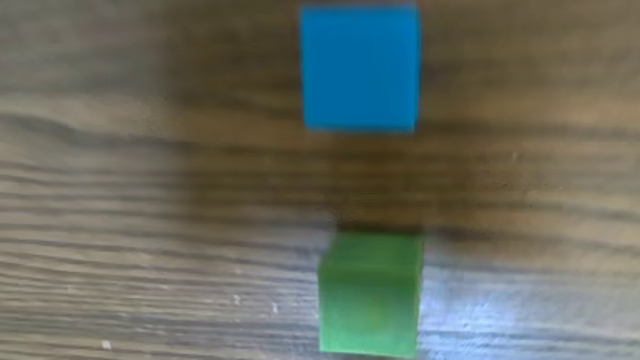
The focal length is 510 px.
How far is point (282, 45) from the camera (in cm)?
14.0
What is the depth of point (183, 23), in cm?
14.2
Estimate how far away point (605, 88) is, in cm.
13.2
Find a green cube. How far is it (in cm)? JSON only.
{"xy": [368, 295], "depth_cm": 12.8}
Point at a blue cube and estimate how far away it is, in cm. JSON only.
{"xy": [360, 68], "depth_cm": 11.2}
